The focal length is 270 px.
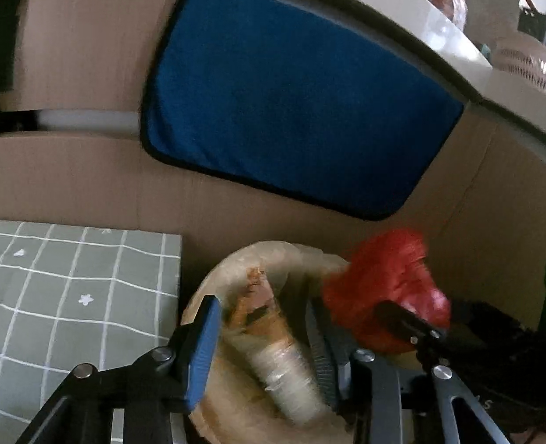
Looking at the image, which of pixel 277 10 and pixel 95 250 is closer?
pixel 277 10

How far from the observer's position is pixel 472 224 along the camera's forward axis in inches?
12.56

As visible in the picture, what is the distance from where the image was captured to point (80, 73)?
0.170m

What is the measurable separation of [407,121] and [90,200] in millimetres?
383

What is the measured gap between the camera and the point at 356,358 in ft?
0.241

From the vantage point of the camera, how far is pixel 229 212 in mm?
313

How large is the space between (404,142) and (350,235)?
0.516ft

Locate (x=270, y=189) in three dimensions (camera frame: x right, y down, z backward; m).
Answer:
(-0.003, -0.036, -0.302)

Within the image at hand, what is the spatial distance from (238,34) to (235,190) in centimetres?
16.7

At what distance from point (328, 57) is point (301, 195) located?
0.161 meters

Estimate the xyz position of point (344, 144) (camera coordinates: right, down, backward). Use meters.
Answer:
(0.080, -0.087, -0.287)

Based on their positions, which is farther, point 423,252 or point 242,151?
point 242,151

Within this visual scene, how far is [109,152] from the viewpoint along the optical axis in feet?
0.746

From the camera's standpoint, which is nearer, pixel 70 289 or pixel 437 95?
pixel 70 289

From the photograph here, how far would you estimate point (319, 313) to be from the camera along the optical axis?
0.337 feet

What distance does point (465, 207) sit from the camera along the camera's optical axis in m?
0.330

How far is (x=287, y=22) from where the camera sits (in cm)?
19.3

